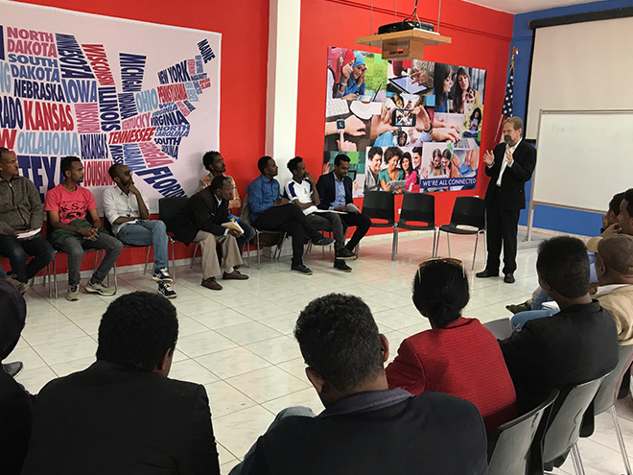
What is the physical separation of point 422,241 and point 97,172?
4626mm

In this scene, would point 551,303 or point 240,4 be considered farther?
point 240,4

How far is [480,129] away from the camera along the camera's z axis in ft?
30.3

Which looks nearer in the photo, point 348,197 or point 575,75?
point 348,197

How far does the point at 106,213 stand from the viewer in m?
5.33

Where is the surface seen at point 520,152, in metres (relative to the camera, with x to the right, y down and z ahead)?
(2.10, -0.88, 5.98)

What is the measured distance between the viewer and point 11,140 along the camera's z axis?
4929 mm

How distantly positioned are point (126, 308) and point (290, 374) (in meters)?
2.32

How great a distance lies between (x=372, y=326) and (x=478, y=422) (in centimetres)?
31

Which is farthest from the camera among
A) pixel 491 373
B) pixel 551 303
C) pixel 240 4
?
pixel 240 4

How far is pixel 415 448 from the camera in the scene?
1.13 meters

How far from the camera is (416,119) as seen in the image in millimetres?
8226

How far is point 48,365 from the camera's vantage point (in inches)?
139

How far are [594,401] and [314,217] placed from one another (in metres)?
4.43

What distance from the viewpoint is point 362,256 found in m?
7.13

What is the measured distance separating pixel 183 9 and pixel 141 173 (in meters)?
1.70

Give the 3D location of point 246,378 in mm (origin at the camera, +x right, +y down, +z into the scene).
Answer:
(-433, 866, 3512)

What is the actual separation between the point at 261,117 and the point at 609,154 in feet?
15.6

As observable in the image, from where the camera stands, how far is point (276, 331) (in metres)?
4.37

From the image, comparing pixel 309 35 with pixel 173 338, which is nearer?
pixel 173 338

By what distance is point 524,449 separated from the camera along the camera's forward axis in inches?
68.5

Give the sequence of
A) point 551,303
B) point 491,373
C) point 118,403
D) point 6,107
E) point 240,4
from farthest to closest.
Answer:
point 240,4
point 6,107
point 551,303
point 491,373
point 118,403

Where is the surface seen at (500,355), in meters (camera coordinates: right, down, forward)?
(0.58, 0.37, 1.81)
